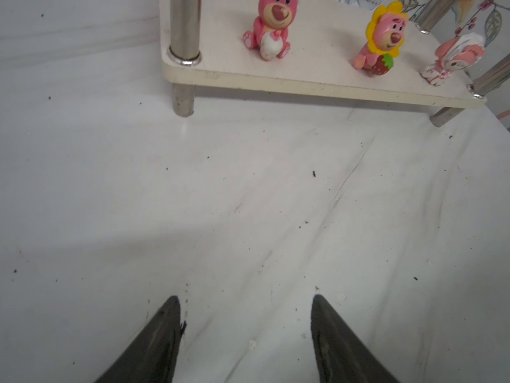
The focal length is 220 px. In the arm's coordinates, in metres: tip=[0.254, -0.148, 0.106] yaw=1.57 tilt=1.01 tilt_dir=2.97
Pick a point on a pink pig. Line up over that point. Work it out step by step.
Pink pig: at (459, 52)
Going straight down, the gripper lands at: (214, 314)
Gap right in the picture ~ 0.281 m
Gap up in the picture ~ 0.270 m
Picture right, in the arm's axes = (cos(yaw), sin(yaw)) = (cos(1.57), sin(1.57)) = (0.001, 1.000)
Picture up, in the arm's axes = (-sin(yaw), cos(yaw)) = (-1.000, 0.001)
Move = gap right * picture right + gap up * picture up = 0.281 * (0.001, 1.000) + 0.270 * (-1.000, 0.001) = (-0.270, 0.281) m
Goal = tip + move = (0.254, -0.148) + (-0.270, 0.281) = (-0.016, 0.133) m
Distance to move = sqrt((-0.270)**2 + 0.281**2) = 0.390 m
Lined up already (within 0.02 m)? 0.390 >= 0.02, so no
